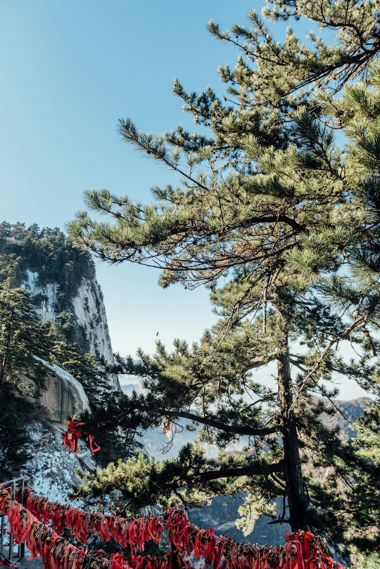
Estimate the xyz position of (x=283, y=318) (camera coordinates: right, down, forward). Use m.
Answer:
(1.64, 0.60, 5.04)

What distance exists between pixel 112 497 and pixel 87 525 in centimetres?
280

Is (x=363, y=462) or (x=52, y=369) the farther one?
(x=52, y=369)

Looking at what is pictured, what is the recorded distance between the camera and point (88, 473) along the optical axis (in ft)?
18.8

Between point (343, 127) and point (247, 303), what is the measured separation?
421 cm

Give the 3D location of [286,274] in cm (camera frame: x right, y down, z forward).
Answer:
(222, -23, 664)

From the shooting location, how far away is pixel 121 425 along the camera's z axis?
15.2ft

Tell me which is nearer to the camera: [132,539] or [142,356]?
[132,539]

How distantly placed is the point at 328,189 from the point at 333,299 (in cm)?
124

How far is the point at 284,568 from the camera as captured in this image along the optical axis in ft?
8.09

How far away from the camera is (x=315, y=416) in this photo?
698 centimetres

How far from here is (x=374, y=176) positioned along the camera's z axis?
2.39m

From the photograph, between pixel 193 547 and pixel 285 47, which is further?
pixel 285 47

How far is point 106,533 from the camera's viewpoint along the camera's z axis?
12.1 ft

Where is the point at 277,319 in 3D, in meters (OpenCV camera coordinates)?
(1.71, 0.69, 5.65)

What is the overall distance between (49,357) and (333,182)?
19455 millimetres

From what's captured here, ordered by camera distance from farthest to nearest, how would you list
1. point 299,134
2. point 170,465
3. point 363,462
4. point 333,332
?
point 363,462 → point 170,465 → point 333,332 → point 299,134

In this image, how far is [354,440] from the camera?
299 inches

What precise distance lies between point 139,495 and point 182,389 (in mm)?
1870

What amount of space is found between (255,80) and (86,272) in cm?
4967

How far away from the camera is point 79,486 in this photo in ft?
17.1

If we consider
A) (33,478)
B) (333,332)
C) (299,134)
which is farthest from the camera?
(33,478)

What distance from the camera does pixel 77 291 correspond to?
44938 millimetres
